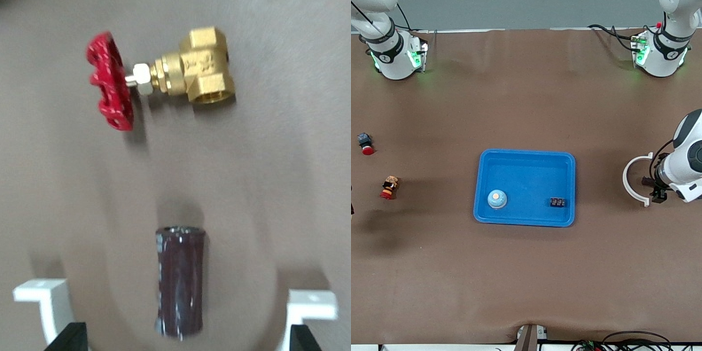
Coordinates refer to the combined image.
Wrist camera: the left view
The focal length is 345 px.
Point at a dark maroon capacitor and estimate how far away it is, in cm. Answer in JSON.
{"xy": [182, 280], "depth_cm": 19.8}
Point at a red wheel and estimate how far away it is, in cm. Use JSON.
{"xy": [109, 80], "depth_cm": 17.1}
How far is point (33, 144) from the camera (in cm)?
23.3
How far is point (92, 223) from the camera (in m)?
0.231
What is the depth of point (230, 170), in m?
0.209
